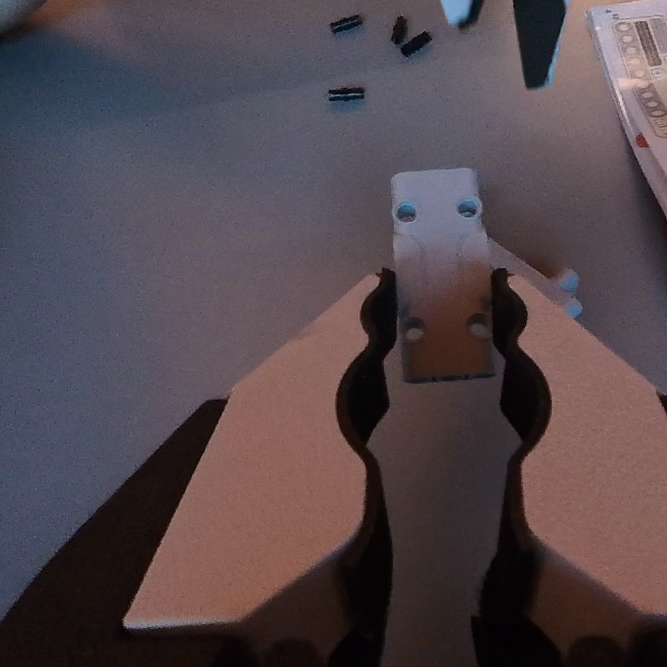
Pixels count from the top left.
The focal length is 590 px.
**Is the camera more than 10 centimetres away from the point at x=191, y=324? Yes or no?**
yes

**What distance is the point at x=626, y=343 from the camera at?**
18.2 centimetres

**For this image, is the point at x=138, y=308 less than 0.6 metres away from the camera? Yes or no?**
yes

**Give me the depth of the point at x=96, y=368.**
24.3 centimetres

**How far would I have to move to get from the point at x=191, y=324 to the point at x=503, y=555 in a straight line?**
14.2 centimetres

